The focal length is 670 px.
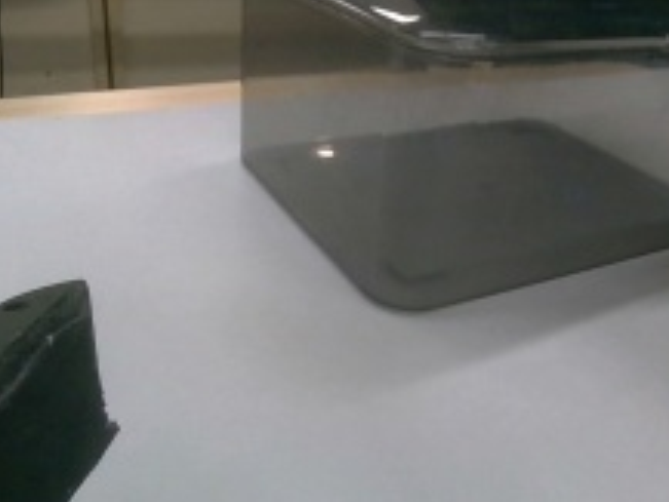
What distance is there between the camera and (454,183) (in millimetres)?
230

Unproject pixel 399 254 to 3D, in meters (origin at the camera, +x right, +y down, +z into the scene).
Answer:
(0.023, 0.001, 0.244)

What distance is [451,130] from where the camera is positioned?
0.219m

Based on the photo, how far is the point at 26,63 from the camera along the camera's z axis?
1.372 metres

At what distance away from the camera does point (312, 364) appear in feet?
0.746

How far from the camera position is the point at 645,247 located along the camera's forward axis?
1.019 ft

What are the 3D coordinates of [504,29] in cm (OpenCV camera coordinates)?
(5.6, -7.3, 22.2)

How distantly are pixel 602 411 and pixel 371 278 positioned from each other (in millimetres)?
93

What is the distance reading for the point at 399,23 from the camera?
219 mm

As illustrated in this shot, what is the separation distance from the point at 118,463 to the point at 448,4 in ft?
0.628

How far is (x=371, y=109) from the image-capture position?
0.764 ft

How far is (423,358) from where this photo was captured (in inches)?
9.27

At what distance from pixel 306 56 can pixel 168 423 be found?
151 millimetres

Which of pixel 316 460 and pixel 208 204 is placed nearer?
pixel 316 460

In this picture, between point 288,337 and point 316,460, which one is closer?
point 316,460

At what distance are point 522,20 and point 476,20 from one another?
0.74 inches

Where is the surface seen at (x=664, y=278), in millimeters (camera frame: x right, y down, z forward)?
(146, 12, 299)

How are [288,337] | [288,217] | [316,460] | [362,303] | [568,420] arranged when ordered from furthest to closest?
[288,217] → [362,303] → [288,337] → [568,420] → [316,460]

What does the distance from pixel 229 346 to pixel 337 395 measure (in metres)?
0.042

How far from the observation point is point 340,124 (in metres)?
0.255

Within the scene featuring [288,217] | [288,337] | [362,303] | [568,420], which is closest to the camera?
[568,420]

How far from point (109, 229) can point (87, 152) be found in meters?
0.080

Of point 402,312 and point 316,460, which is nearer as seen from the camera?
point 316,460
